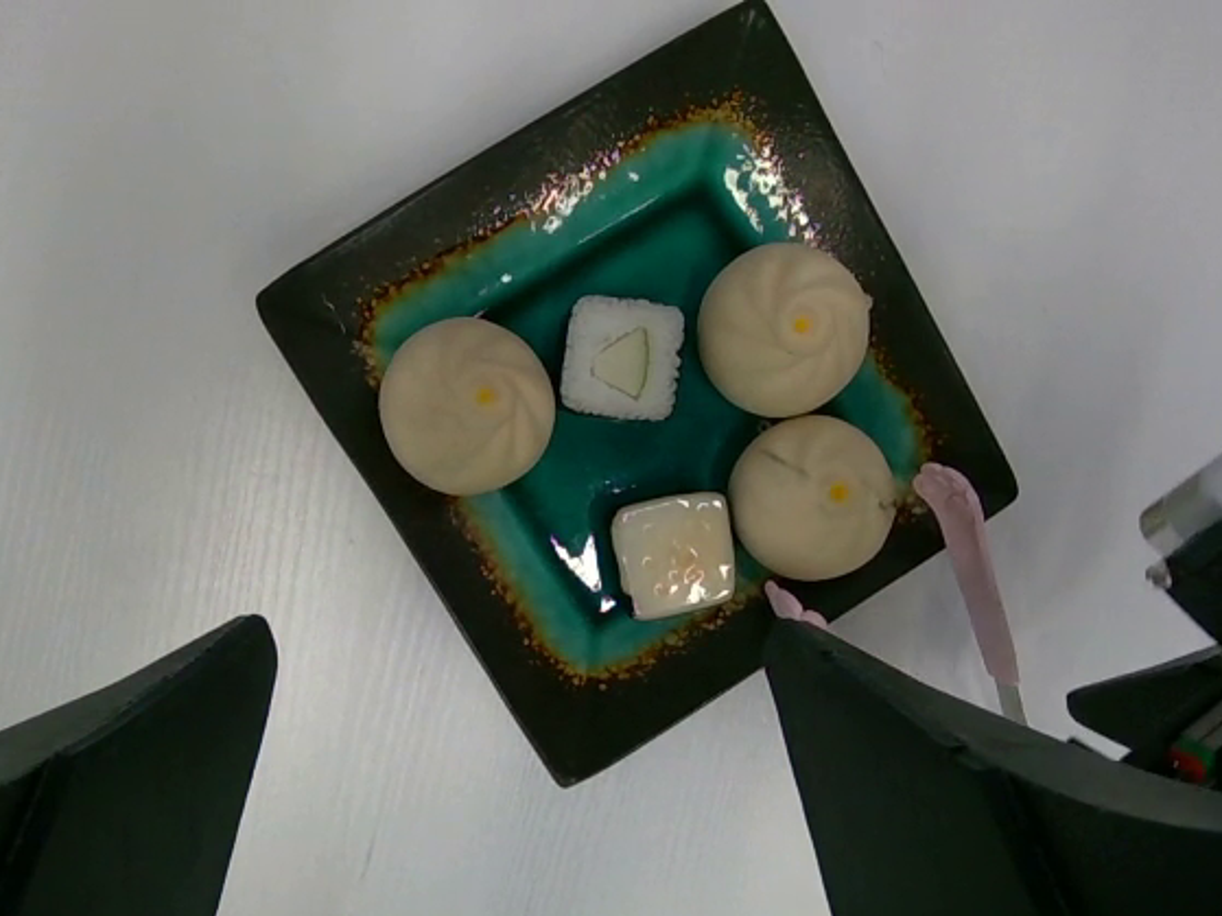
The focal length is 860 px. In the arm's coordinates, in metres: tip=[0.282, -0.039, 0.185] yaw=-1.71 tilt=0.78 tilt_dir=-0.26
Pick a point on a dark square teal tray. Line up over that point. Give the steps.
Dark square teal tray: pixel (696, 158)
Where the gripper would land: (477, 546)
Error right in the picture: about 0.077 m
Error up in the picture: about 0.139 m
Picture right, in the arm's axes = (cos(yaw), sin(yaw)) = (cos(-1.71), sin(-1.71)) = (-0.139, -0.990)
Picture up, in the arm's axes = (-sin(yaw), cos(yaw)) = (0.990, -0.139)
Move = error right * picture right + error up * picture up = 0.077 * (-0.139, -0.990) + 0.139 * (0.990, -0.139) = (0.127, -0.096) m
Target = tip + move = (0.282, -0.039) + (0.127, -0.096) = (0.409, -0.135) m
Length of the move = sqrt(0.127^2 + (-0.096)^2) = 0.159 m
Lined up before the move (within 0.02 m)? 0.159 >= 0.02, so no
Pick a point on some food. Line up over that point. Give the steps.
Food: pixel (468, 405)
Where the gripper would land: (477, 546)
Error right in the picture: about -0.005 m
Error up in the picture: about 0.048 m
Picture right, in the arm's axes = (cos(yaw), sin(yaw)) = (cos(-1.71), sin(-1.71)) = (-0.139, -0.990)
Picture up, in the arm's axes = (-sin(yaw), cos(yaw)) = (0.990, -0.139)
Move = error right * picture right + error up * picture up = -0.005 * (-0.139, -0.990) + 0.048 * (0.990, -0.139) = (0.048, -0.002) m
Target = tip + move = (0.282, -0.039) + (0.048, -0.002) = (0.330, -0.041) m
Length of the move = sqrt(0.048^2 + (-0.002)^2) = 0.048 m
Lined up before the move (within 0.02 m)? 0.048 >= 0.02, so no
